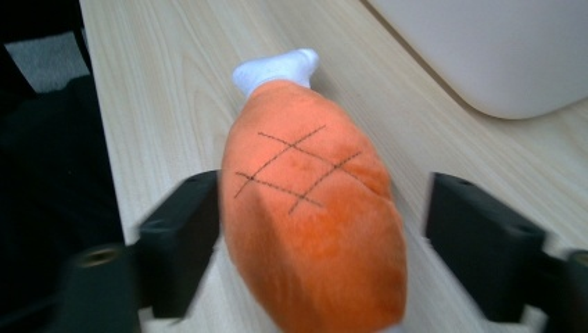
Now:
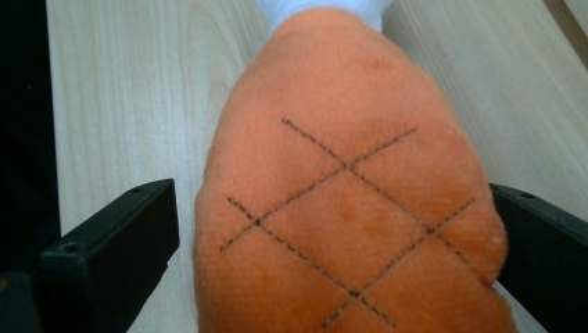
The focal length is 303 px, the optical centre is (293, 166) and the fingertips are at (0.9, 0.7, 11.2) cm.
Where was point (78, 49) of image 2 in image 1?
[124, 129]
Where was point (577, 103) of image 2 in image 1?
[442, 109]
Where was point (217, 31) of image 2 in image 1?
[213, 104]
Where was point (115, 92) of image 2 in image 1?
[152, 152]
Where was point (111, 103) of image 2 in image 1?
[150, 159]
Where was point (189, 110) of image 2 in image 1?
[202, 154]
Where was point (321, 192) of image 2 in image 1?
[280, 158]
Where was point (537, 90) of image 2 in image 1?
[417, 106]
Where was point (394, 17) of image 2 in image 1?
[324, 79]
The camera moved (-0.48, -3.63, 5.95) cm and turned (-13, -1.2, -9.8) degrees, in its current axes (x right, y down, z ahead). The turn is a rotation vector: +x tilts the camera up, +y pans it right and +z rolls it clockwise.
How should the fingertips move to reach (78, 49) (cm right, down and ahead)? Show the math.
Match in image 1: (124, 129)
Lens distortion: small
Without the rotation = (124, 129) rotated by (13, 1.2, 9.8) degrees = (137, 27)
Disparity in x = 137 - 78 = 59 px
Pixels from centre = 137 - 293 = -156 px
Depth = (focal length * move right - pixels from centre * move ahead) / disparity = (303 * (-0.48) - (-156) * 5.95) / 59 = (-145.44 - (-928.2)) / 59 = 782.76 / 59 = 13.3 cm
Right of the camera: about -9.6 cm
Down from the camera: about -5.2 cm
Offset = (right, down, depth) - fingertips = (-9.6, -5.2, 13.3) - (0.9, 0.7, 11.2) = (-10.5, -5.9, 2.1) cm
Would the fingertips close on that exact spot? no
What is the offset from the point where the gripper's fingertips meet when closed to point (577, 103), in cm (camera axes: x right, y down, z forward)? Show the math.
Match in image 1: (442, 109)
Lens distortion: small
Without the rotation = (442, 109) rotated by (13, 1.2, 9.8) degrees = (474, 62)
Disparity in x = 474 - 577 = -103 px
Pixels from centre = 474 - 293 = 181 px
Depth = (focal length * move right - pixels from centre * move ahead) / disparity = (303 * (-0.48) - 181 * 5.95) / (-103) = (-145.44 - 1076.95) / (-103) = -1222.39 / (-103) = 11.9 cm
Right of the camera = (x - centre x) * depth / focal length = (577 - 293) * 11.9 / 303 = 11.2 cm
Down from the camera = (y - centre y) * depth / focal length = (103 - 166) * 11.9 / 303 = -2.5 cm
Offset = (right, down, depth) - fingertips = (11.2, -2.5, 11.9) - (0.9, 0.7, 11.2) = (10.3, -3.2, 0.7) cm
Would the fingertips close on that exact spot? no
